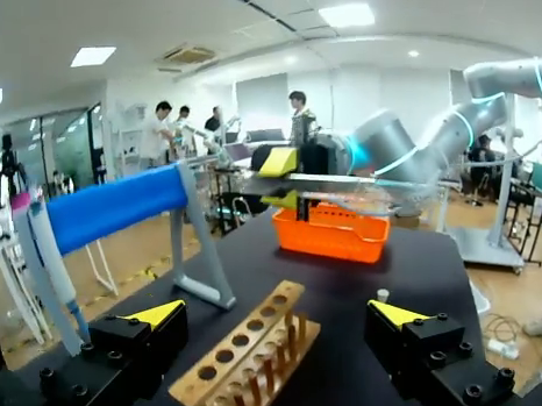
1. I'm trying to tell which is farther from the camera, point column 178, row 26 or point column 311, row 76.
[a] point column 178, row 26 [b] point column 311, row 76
b
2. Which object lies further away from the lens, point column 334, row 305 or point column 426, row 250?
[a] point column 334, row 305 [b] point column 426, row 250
b
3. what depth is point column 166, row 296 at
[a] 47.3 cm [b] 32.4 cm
a
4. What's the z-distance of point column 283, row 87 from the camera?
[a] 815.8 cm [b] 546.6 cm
b
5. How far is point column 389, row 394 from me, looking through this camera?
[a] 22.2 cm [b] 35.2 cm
a
